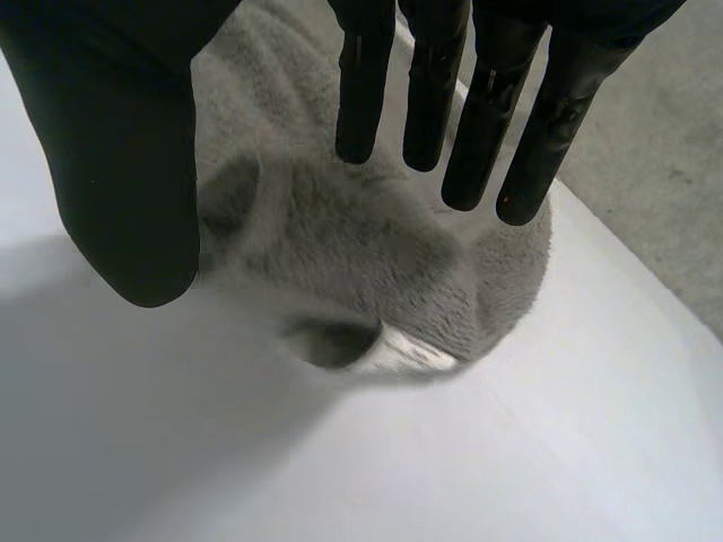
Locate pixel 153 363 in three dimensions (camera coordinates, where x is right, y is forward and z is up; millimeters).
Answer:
(-54, 118, -25)

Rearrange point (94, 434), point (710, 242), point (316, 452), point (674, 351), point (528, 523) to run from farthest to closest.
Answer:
point (710, 242)
point (674, 351)
point (528, 523)
point (316, 452)
point (94, 434)

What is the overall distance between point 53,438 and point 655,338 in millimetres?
457

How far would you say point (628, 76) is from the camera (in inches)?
22.70

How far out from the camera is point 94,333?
4.51 inches

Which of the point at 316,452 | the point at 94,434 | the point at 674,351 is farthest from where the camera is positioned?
the point at 674,351

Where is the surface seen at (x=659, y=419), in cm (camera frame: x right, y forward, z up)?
(19.5, 28.5, -9.9)

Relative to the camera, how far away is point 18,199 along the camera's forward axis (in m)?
0.13

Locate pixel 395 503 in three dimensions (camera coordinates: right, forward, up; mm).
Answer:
(12, 133, -71)

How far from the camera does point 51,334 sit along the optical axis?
0.11 m

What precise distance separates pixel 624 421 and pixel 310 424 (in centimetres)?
20.9

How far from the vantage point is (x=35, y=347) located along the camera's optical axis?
10.5 centimetres

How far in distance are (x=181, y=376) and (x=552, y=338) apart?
0.713ft

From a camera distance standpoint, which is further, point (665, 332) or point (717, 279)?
point (717, 279)

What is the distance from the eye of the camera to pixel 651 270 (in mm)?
633

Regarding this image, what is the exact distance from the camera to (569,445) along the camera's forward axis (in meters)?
0.20

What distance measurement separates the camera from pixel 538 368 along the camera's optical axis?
229mm

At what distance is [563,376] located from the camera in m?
0.24

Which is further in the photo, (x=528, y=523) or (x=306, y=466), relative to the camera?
(x=528, y=523)

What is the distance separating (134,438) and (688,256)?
2.347ft

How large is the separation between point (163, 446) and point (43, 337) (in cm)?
4.0

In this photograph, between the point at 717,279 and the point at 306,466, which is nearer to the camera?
the point at 306,466
